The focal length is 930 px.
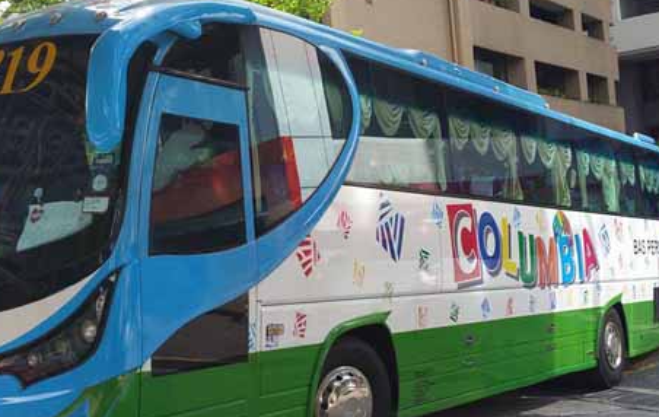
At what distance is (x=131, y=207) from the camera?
475 cm

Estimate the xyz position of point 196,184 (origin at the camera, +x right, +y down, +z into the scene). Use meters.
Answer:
(-0.75, -0.14, 5.19)

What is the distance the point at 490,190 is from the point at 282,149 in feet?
10.3

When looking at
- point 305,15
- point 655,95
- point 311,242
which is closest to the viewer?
point 311,242

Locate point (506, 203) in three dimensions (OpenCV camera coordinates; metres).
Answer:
(1.63, -0.05, 8.73)

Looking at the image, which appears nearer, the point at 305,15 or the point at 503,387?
the point at 503,387

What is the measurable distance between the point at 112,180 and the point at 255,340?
1.37 meters

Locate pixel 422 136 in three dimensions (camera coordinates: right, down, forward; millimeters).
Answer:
(738, -579, 7513)

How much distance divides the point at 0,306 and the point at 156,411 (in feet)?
3.18

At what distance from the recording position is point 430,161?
24.9 feet

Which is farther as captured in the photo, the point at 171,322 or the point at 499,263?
the point at 499,263

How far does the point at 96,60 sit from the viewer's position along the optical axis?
4.29 metres

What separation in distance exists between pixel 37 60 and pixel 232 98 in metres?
1.16

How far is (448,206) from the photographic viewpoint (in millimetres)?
7729

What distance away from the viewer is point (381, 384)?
22.0 ft

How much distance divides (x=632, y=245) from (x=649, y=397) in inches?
110

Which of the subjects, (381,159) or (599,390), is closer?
(381,159)

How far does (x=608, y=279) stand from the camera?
11.2 metres

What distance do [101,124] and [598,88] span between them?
40992 millimetres

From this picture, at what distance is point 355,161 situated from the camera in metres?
6.59

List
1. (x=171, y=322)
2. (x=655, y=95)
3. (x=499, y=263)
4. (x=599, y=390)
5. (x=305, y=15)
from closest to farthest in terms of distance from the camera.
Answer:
(x=171, y=322) < (x=499, y=263) < (x=599, y=390) < (x=305, y=15) < (x=655, y=95)

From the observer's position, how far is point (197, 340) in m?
5.08

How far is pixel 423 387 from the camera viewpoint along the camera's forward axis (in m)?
7.23
